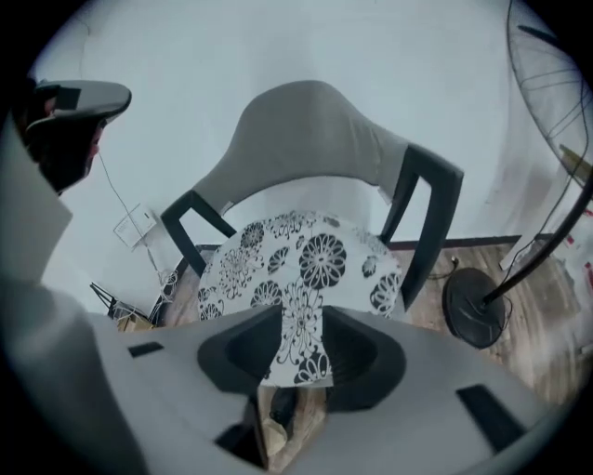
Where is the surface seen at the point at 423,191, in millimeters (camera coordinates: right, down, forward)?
(490, -181, 417)

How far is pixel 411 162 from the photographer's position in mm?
176

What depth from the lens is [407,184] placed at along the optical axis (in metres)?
0.20

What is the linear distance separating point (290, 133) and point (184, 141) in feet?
1.82

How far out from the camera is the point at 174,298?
0.88 meters

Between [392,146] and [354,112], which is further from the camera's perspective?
[354,112]

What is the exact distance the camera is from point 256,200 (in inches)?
26.02

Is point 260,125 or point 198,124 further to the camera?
point 198,124

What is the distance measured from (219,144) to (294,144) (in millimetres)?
364

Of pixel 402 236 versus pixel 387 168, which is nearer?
pixel 387 168

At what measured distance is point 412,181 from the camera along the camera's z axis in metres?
0.19

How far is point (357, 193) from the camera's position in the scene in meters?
0.53

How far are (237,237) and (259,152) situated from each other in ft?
0.79

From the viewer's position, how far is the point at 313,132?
30.8 cm

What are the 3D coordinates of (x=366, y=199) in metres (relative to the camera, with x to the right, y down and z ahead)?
(0.291, -0.159, 0.536)

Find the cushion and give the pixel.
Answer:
[305, 260]

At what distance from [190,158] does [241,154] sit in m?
0.44

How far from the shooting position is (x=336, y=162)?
33.1 centimetres
